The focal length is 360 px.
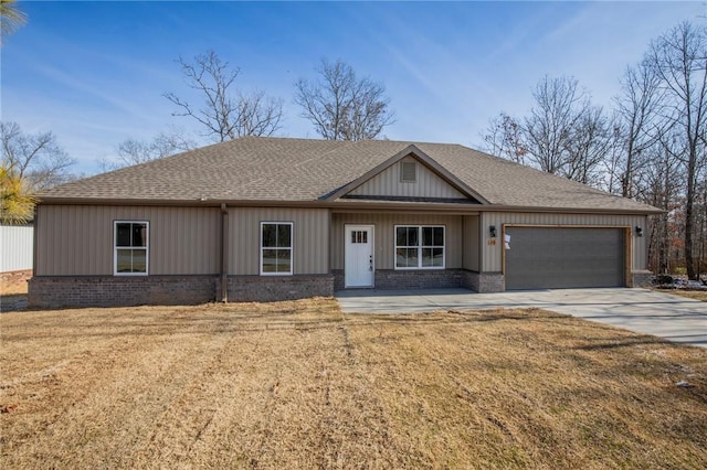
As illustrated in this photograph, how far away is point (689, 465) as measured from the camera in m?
2.94

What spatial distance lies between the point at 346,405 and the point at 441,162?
485 inches

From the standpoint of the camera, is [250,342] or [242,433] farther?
[250,342]

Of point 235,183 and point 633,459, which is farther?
point 235,183

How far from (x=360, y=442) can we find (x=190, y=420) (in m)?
1.70

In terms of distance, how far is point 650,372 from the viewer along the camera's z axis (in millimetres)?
4934

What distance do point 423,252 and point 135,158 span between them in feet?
90.6

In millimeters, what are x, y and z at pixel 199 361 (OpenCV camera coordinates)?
(-2253, 1849, 5285)

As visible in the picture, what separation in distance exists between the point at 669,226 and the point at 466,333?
996 inches

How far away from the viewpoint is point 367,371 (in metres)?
4.93

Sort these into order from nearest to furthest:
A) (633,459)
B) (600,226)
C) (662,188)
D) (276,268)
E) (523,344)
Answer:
(633,459)
(523,344)
(276,268)
(600,226)
(662,188)

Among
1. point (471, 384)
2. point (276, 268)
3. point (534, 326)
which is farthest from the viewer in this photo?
point (276, 268)

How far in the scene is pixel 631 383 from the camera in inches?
179

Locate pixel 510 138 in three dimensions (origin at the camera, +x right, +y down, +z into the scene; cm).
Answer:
(1185, -727, 2720)

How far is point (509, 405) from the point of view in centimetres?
392

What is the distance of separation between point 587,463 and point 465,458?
964mm

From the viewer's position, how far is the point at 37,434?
3.33 metres

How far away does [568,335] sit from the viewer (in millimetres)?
6754

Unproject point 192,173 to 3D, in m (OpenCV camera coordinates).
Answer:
(-5.21, -1.99, 11.72)

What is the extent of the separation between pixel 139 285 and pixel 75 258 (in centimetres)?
182

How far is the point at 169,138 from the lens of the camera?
25.4m

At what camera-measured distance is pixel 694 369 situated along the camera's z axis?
5.07 m

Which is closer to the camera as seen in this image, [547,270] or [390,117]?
[547,270]
